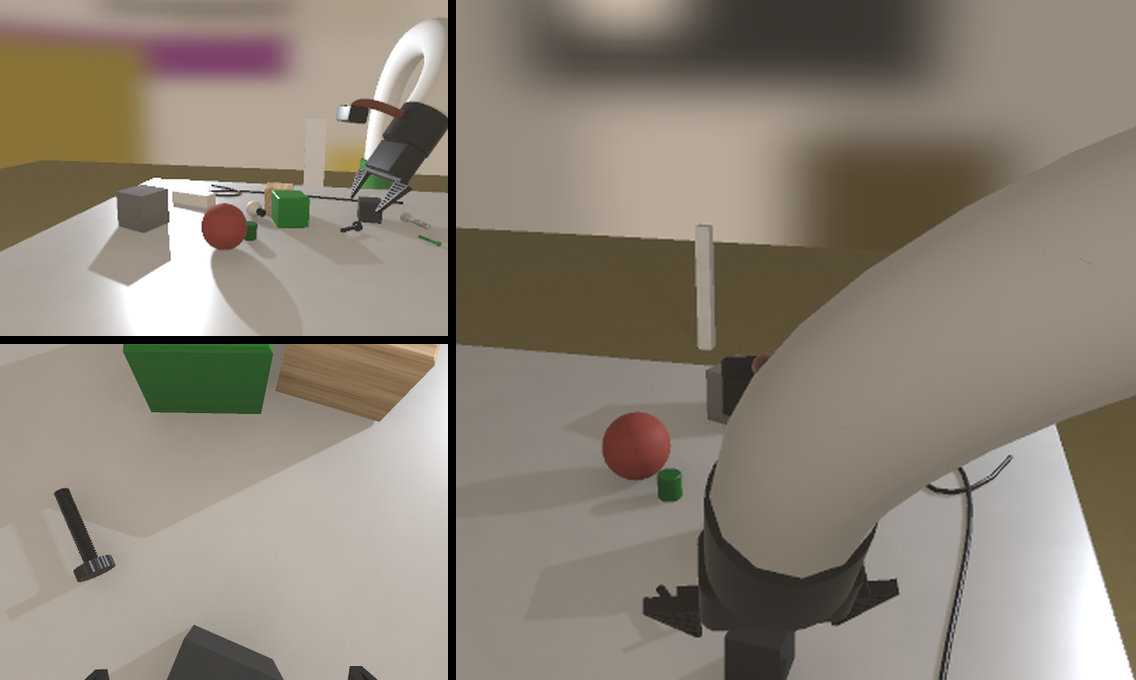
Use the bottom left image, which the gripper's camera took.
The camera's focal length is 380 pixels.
Give me the depth of the bolt @ <82, 540>.
around 0.139 m

Find the depth of pixel <363, 407>.
around 0.148 m

How much is the distance from pixel <300, 637> to the bolt @ <82, 540>?
around 0.089 m

Pixel <363, 407> to pixel <249, 550>, how far?
around 0.072 m

Depth reading at pixel <89, 376>?
around 0.161 m

Estimate the real-world distance between pixel <89, 376> and pixel <212, 547>.
around 0.090 m

Does pixel <300, 637> sit beyond the 0.3 m mark from the camera? Return a boolean.
false

